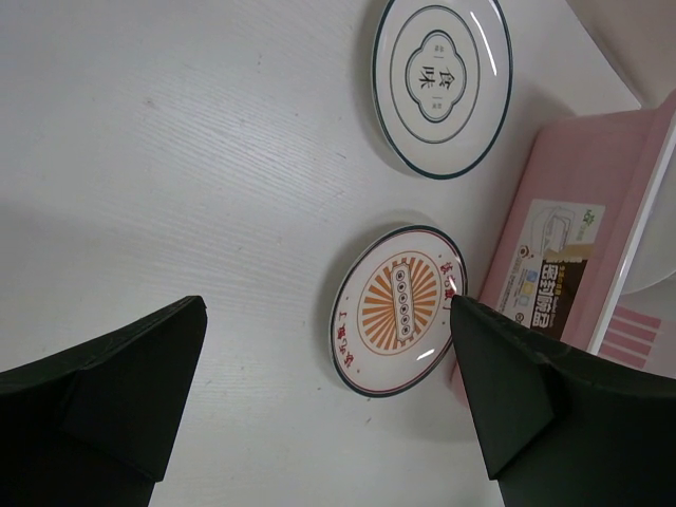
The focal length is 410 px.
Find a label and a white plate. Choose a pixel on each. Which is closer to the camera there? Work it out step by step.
Label: pixel (560, 231), depth: about 42.6 cm
White plate: pixel (442, 53), depth: about 37.5 cm
Comparison: 37.5 < 42.6
Answer: white plate
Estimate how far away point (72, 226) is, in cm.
24.9
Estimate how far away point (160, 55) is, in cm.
25.2
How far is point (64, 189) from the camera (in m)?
0.242
